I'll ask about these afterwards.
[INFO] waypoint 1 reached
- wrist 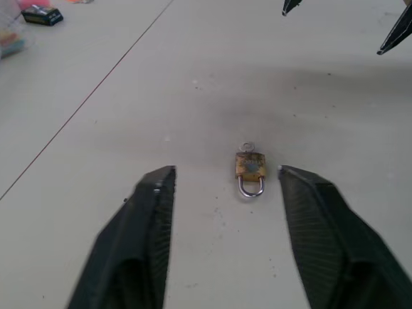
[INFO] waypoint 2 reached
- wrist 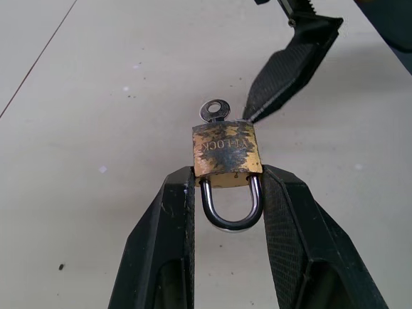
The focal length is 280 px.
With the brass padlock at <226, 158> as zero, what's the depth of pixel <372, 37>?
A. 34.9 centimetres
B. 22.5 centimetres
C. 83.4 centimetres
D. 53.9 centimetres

B

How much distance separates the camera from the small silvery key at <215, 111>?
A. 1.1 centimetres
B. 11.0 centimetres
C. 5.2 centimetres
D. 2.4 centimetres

B

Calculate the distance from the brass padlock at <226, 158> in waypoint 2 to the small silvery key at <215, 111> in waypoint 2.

2.4 centimetres

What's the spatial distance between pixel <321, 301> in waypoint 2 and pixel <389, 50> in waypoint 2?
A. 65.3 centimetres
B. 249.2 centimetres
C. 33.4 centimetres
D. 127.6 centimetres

C

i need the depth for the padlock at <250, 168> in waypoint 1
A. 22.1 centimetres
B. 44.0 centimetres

A

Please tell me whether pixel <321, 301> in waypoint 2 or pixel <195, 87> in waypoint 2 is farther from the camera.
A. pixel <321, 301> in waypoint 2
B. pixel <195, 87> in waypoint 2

B

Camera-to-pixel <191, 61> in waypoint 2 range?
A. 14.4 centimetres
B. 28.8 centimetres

B

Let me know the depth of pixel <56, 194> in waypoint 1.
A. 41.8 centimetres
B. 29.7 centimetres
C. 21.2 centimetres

C

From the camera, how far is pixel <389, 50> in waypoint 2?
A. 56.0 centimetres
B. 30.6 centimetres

B

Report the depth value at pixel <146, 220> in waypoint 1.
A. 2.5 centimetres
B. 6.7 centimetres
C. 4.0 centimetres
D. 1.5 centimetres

B

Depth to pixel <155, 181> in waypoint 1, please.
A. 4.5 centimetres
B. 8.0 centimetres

B

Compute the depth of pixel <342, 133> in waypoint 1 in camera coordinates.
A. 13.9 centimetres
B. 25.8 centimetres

B

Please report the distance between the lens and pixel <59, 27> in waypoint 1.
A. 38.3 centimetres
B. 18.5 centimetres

A

